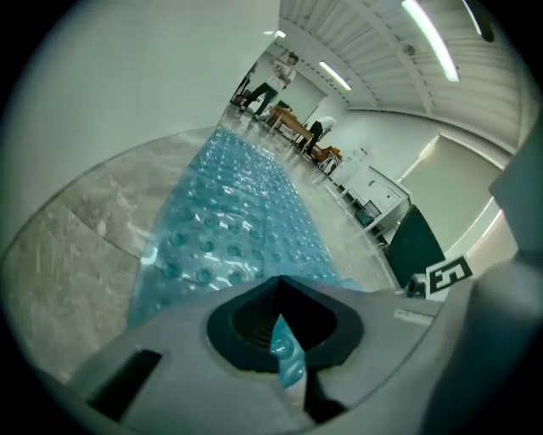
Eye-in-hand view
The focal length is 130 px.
Do you think the surface at (365, 136) or the surface at (232, 193) is closer to the camera?
(1) the surface at (365, 136)
(2) the surface at (232, 193)
Answer: 2
How far back from the lens is the surface at (342, 130)?
(1) 7.047 meters
(2) 3.881 meters
Answer: 2
Depth reading at the surface at (285, 189)?
(1) 0.957 meters
(2) 0.497 meters
(3) 0.258 meters
Answer: 2
Please verify whether the lens is less than 0.79 meters from the surface at (288, 154).
(1) No
(2) Yes
Answer: 1
Report the depth value at the surface at (240, 127).
(1) 0.899 meters
(2) 1.936 meters
(3) 4.169 meters
Answer: 1
How far would I have to move to get from the surface at (184, 176) to the surface at (342, 130) in a straight line?
(1) 2.805 meters
(2) 5.459 meters
Answer: 2
Along the viewing direction, how far away is the surface at (184, 176)?
(1) 0.218 meters
(2) 0.147 meters
Answer: 1
